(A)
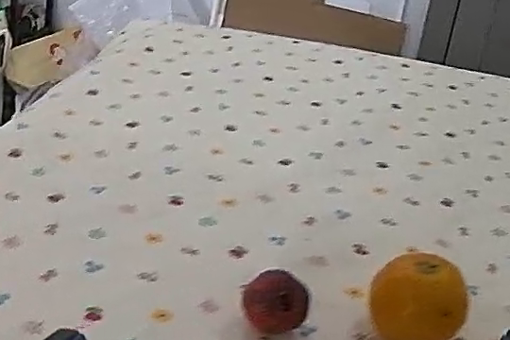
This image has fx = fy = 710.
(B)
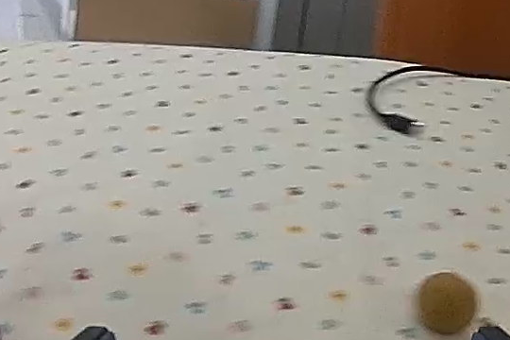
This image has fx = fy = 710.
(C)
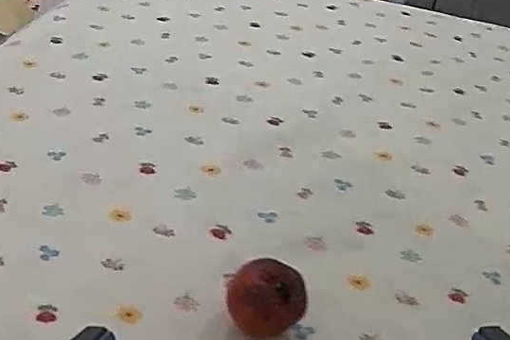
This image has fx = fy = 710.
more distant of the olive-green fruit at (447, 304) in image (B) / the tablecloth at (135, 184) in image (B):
tablecloth
